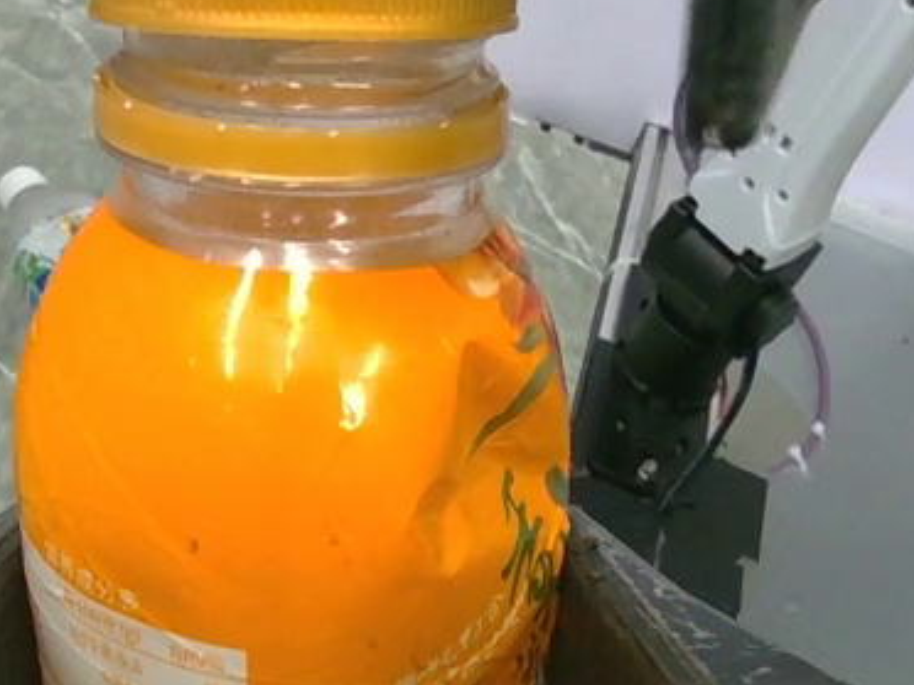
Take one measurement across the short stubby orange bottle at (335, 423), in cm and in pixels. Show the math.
Real span ≈ 5.7 cm
Opposite edges: (18, 423), (566, 423)
Span in pixels = 566 - 18 = 548 px
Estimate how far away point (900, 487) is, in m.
0.69
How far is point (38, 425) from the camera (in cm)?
10.4
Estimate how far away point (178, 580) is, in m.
0.10
